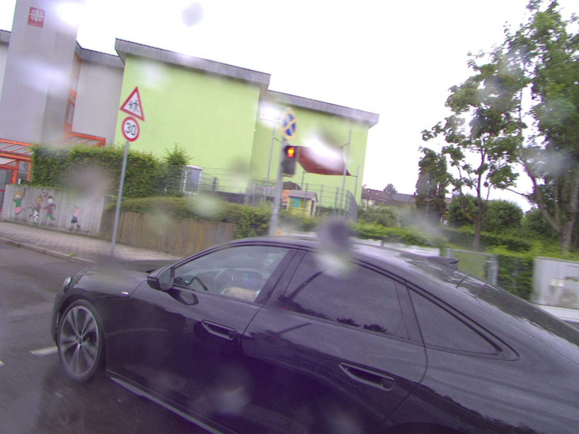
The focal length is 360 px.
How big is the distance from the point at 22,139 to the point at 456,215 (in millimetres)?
31778

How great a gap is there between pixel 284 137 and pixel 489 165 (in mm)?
16496

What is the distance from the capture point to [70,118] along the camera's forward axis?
25180 mm

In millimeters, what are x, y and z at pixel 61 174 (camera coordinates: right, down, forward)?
(-9063, -1627, 14624)

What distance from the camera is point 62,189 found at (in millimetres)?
13718

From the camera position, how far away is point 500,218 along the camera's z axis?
96.2 feet

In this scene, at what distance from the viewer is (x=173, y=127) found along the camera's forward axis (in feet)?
78.2

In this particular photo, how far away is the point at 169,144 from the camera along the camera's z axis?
23.7 m

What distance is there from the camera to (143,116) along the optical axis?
30.2ft

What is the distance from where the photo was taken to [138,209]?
39.0 feet

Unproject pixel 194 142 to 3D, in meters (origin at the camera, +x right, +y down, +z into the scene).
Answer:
(-6.27, -4.76, 24.03)

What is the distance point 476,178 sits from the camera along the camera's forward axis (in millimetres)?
20976

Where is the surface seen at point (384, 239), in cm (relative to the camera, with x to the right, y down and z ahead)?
(255, 60, 943)

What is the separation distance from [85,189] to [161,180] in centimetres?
287

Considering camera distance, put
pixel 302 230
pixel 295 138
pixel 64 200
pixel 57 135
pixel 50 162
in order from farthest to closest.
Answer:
pixel 57 135
pixel 50 162
pixel 64 200
pixel 302 230
pixel 295 138

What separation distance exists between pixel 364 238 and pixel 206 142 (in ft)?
57.4

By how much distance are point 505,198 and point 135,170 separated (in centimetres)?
2822

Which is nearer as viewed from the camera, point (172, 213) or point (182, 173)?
point (172, 213)

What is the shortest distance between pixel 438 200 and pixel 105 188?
99.3ft

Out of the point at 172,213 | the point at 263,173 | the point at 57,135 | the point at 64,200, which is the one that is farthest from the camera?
the point at 263,173

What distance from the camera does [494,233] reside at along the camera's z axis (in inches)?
948

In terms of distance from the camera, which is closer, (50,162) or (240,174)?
(50,162)

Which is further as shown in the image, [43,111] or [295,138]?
[43,111]
